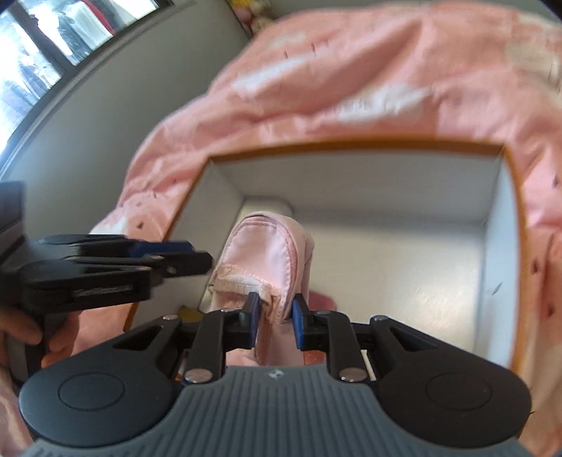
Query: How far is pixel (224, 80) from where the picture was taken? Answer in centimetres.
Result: 61.0
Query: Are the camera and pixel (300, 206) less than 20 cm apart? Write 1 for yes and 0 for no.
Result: 0
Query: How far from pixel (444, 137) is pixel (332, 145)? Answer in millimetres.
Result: 92
